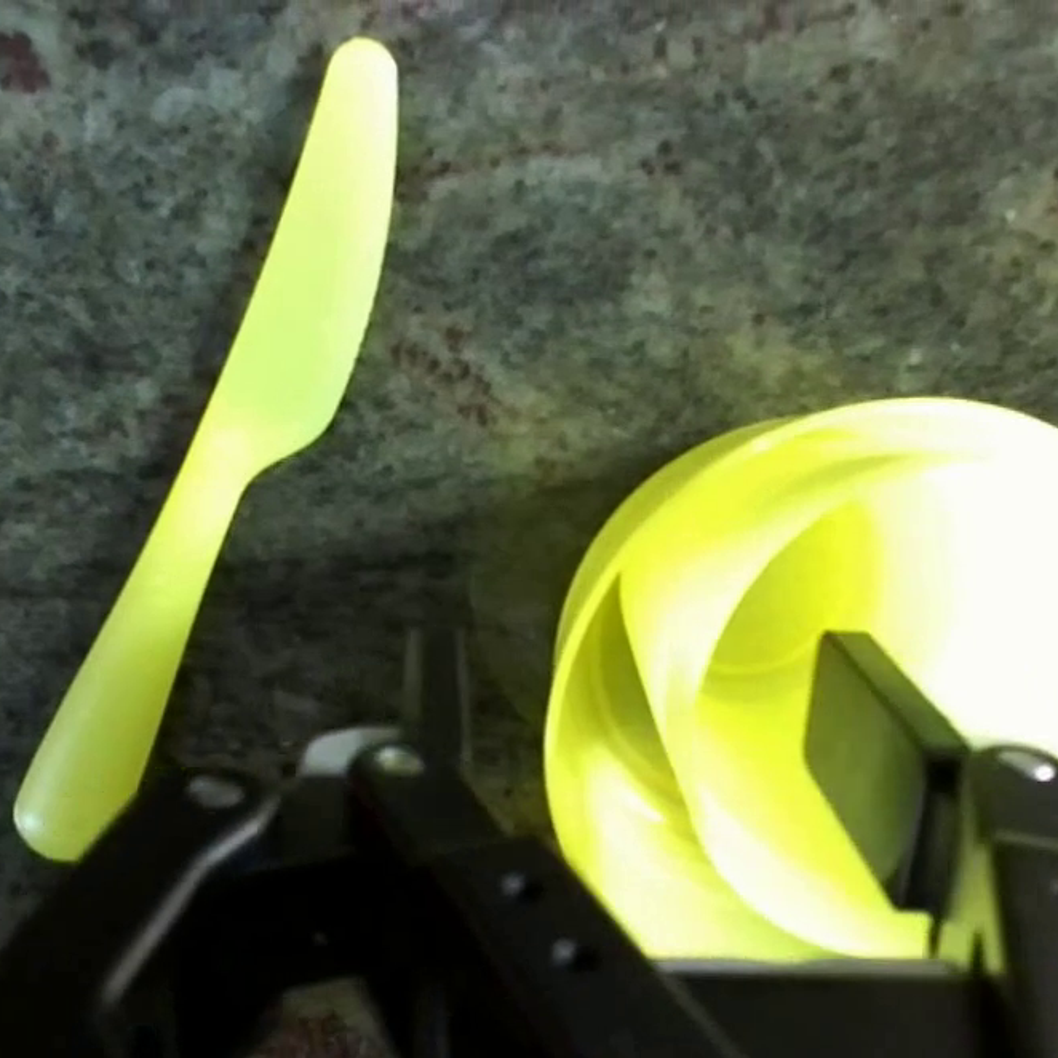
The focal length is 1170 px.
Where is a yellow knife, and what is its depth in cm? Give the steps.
Location: (286, 373)
Edge pixels: (68, 859), (395, 88)
Apparent size = sqrt((395 - 68)^2 + (859 - 88)^2) = 837 px
True size: about 17.0 cm
Distance = focal length * true size / apparent size = 1170 * 17.0 / 837 = 23.8 cm
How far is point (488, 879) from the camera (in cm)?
9.7
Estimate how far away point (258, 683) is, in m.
0.25
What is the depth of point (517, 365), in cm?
23.3
